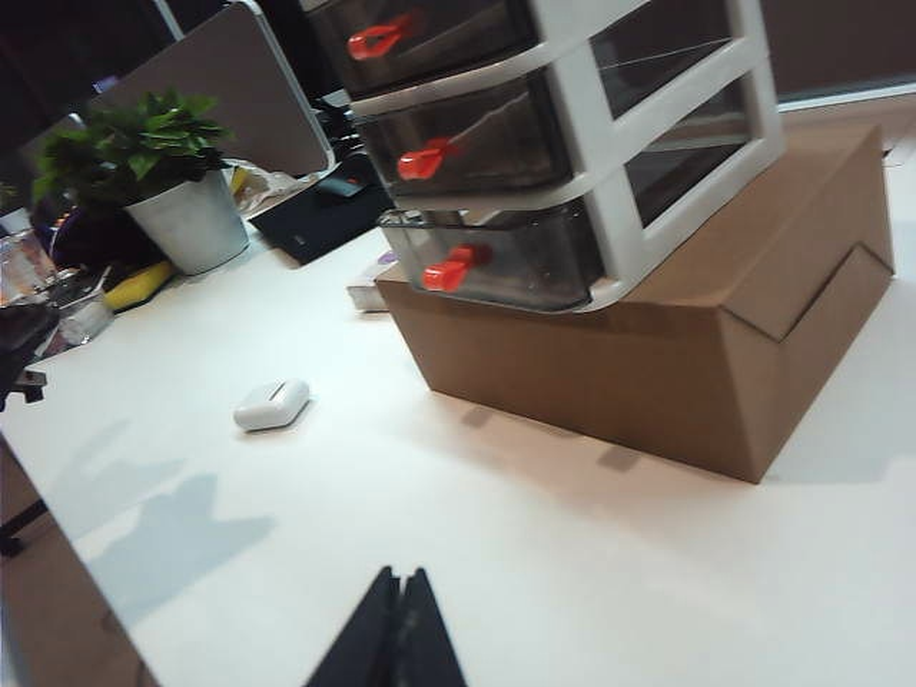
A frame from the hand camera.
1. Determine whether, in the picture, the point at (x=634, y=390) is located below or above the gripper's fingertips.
above
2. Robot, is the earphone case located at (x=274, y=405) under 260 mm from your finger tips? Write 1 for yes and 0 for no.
0
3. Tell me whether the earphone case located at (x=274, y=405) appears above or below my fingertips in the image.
above
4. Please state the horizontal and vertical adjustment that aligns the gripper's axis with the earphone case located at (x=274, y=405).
143 mm left; 216 mm down
